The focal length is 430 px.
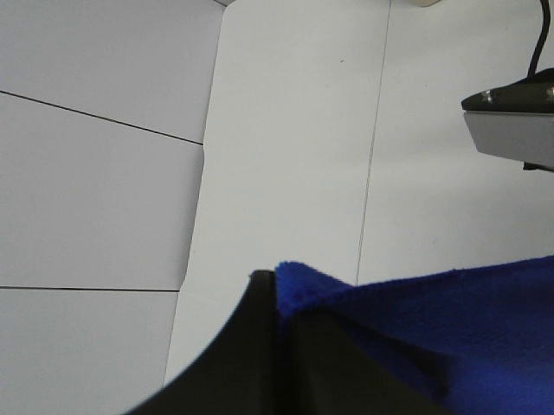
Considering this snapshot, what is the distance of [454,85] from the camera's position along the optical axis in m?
0.596

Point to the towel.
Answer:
(450, 321)

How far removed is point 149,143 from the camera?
105.5 centimetres

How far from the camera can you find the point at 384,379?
0.068 meters

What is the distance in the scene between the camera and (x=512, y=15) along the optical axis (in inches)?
21.55

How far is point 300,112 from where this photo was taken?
2.793 ft

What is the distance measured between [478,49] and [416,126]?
12.7 centimetres

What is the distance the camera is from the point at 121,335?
1011 millimetres

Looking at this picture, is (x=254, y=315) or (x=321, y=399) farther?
(x=254, y=315)

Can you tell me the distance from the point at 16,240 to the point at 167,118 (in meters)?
0.432

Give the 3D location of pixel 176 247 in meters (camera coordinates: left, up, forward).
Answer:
(0.253, -0.151, 1.093)

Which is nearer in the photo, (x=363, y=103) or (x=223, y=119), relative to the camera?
(x=363, y=103)

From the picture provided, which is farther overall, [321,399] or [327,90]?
[327,90]

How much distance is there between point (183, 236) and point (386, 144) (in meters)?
0.627

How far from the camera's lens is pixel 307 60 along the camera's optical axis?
2.826 feet

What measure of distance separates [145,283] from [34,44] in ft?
1.914

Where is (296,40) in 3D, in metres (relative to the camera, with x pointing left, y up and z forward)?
(-0.044, 0.313, 0.902)

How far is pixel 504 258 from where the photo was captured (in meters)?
0.509
